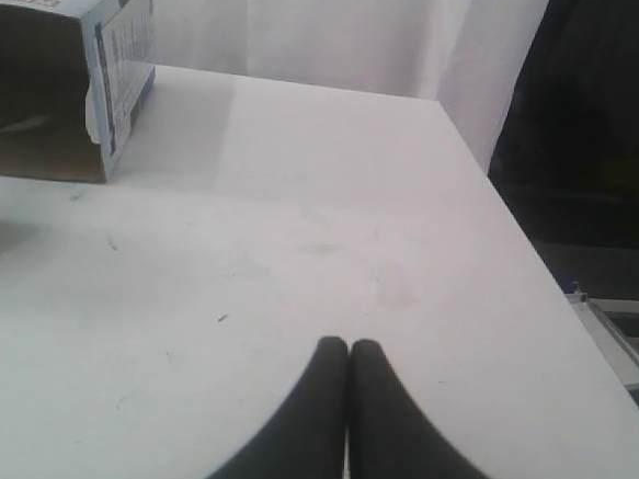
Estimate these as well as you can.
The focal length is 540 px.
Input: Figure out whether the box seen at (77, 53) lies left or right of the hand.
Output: Left.
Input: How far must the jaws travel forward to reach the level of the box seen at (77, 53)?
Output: 30.1 centimeters.
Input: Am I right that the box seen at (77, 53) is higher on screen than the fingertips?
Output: Yes.
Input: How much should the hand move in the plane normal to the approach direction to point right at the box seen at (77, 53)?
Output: 18.5 centimeters left, 5.8 centimeters up.
